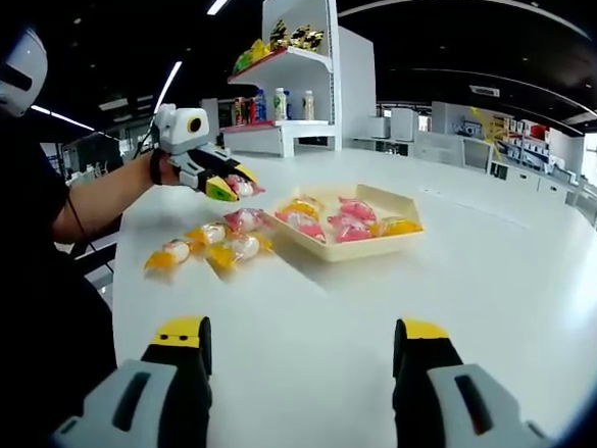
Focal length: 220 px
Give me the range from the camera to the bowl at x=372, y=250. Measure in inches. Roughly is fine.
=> ~8 inches
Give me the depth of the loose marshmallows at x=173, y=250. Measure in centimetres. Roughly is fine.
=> ~22 centimetres
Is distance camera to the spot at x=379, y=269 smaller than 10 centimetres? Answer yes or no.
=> no
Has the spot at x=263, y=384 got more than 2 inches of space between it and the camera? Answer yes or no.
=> yes
